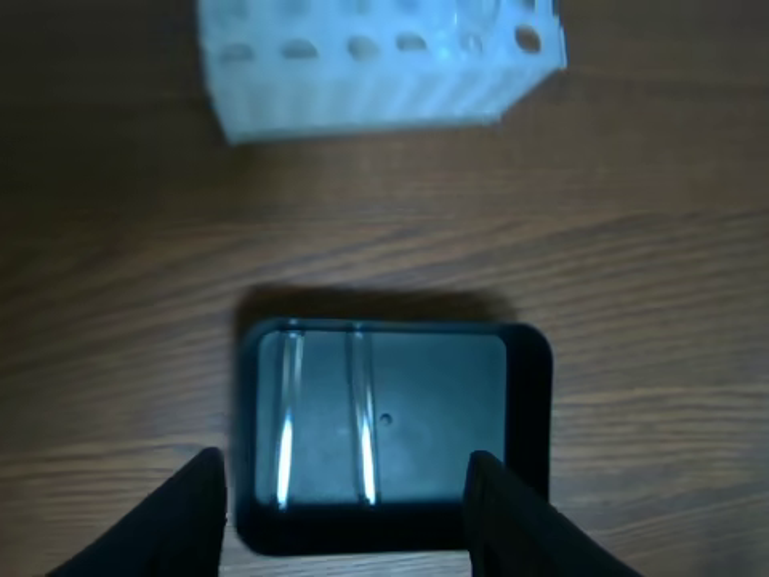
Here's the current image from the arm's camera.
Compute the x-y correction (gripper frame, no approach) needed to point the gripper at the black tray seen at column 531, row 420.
0.105 m right, then 0.141 m down.
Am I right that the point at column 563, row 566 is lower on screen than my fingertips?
Yes.
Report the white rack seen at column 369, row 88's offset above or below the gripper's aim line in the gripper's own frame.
0.045 m up.
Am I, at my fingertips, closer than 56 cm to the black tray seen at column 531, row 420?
yes
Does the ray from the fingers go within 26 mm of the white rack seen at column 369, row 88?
no
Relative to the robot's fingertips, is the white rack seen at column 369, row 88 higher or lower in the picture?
Higher.
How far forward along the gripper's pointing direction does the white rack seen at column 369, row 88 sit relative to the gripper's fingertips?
0.239 m.
